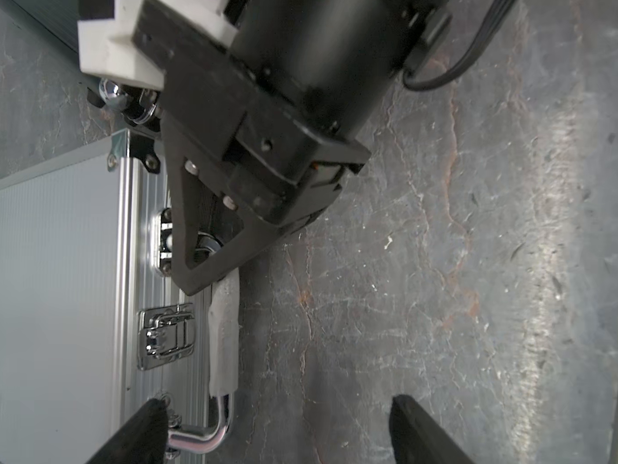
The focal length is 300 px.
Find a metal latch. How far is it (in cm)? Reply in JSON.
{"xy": [166, 324], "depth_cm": 15.7}
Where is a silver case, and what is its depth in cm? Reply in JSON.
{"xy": [69, 282], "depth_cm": 17.5}
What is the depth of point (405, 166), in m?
0.188
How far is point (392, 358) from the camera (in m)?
0.182
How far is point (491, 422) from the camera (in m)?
0.162
